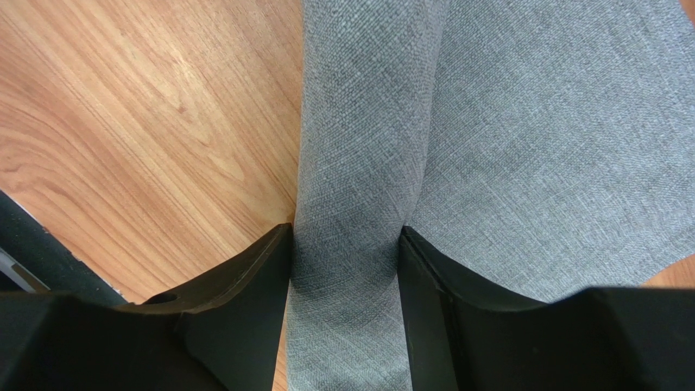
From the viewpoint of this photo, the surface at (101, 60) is 0.127 meters away.
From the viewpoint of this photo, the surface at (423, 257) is 0.104 meters away.
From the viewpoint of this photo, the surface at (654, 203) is 0.159 meters away.
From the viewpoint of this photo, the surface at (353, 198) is 0.127 meters away.
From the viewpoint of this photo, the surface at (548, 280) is 0.170 meters away.
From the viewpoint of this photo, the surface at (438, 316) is 0.077 meters away.
